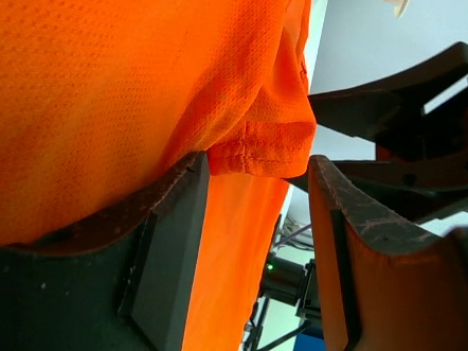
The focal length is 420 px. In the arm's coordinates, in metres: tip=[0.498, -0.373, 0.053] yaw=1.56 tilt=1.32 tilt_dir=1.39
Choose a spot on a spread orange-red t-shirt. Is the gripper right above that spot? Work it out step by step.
Spread orange-red t-shirt: pixel (101, 48)
Where the gripper would land: (204, 149)
Offset right in the image ≈ -0.014 m
Offset up in the image ≈ 0.071 m
Image right, in the arm's axes = (cos(yaw), sin(yaw)) = (cos(1.56), sin(1.56)) = (0.011, 1.000)
Image up, in the arm's axes = (-sin(yaw), cos(yaw)) = (-1.000, 0.011)
Move = offset right * image right + offset up * image up = -0.014 * (0.011, 1.000) + 0.071 * (-1.000, 0.011) = (-0.071, -0.013) m
Target = tip + move = (0.498, -0.373) + (-0.071, -0.013) = (0.427, -0.386) m
Distance to move = sqrt((-0.071)^2 + (-0.013)^2) = 0.072 m
Lined up (within 0.02 m)? 0.072 >= 0.02, so no
